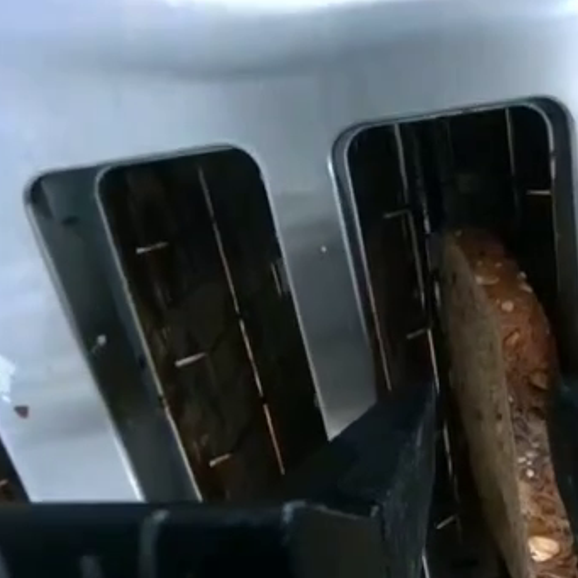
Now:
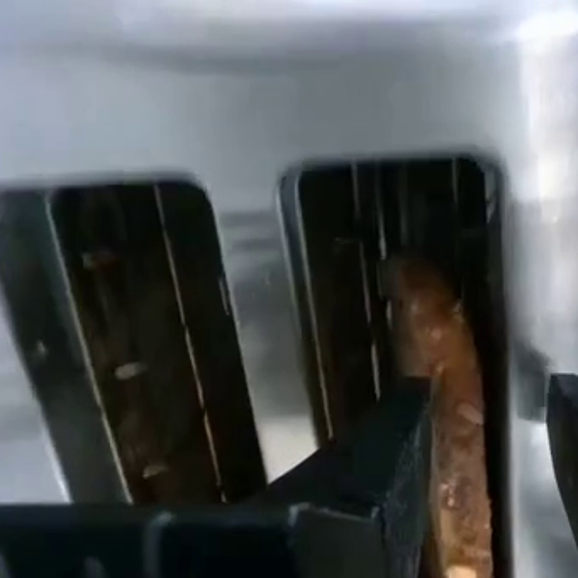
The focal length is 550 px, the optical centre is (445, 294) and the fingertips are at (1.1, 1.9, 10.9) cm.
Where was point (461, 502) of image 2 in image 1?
[540, 473]
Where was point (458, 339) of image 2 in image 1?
[528, 309]
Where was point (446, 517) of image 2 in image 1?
[525, 489]
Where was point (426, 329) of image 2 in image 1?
[495, 300]
